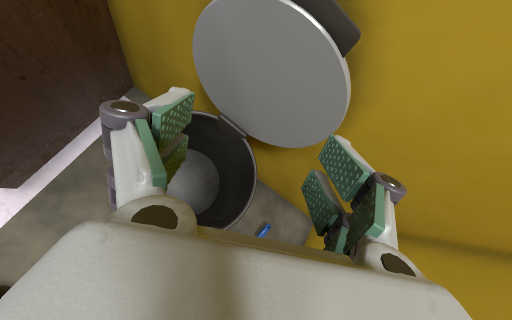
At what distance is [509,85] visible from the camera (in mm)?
177

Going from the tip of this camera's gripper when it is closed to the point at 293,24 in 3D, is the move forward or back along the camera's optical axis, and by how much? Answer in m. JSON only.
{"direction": "forward", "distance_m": 0.066}

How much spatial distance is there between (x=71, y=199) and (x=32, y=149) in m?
0.162

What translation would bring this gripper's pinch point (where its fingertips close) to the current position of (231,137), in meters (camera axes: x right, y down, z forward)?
(-0.055, -0.046, 0.307)

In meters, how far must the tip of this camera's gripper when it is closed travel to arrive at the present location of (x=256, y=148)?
0.435

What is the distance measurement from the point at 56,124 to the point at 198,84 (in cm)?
36.6

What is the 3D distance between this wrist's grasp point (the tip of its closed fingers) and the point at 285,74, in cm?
16.2

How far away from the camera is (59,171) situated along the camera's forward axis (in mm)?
541

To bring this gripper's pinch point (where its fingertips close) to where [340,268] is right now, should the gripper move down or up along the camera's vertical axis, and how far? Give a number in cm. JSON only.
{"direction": "down", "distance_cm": 2.7}

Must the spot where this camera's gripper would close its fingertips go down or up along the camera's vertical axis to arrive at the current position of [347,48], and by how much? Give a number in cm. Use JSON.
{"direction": "up", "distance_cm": 10.7}

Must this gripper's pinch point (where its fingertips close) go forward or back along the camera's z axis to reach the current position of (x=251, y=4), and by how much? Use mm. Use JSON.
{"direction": "forward", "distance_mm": 70}

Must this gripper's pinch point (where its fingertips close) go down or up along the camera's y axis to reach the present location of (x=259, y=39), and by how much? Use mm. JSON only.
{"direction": "up", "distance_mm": 137}

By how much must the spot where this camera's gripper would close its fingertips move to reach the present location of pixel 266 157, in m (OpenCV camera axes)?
(0.032, -0.003, 0.450)

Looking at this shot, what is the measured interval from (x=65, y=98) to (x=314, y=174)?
584 millimetres

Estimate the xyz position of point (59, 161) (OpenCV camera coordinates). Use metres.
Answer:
(-0.559, 0.004, 0.545)

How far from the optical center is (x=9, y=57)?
0.294 m

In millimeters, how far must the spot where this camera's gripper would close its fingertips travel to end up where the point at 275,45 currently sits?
160

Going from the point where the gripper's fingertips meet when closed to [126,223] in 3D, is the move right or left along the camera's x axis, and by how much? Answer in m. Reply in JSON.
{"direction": "left", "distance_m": 0.022}

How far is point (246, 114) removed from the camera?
353 millimetres

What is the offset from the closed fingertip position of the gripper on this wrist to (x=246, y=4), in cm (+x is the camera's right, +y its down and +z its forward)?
(-0.9, -15.9, 7.3)
